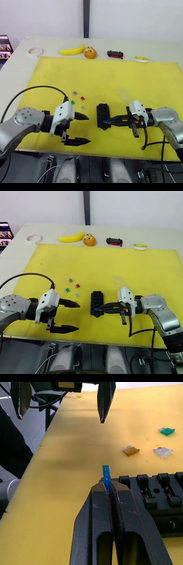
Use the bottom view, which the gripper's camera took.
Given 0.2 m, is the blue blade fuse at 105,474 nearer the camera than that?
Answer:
yes
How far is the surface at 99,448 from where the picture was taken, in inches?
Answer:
8.4 in
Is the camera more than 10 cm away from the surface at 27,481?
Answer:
yes
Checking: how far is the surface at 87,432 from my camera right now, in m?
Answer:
0.248 m
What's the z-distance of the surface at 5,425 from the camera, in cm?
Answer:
83.1 cm
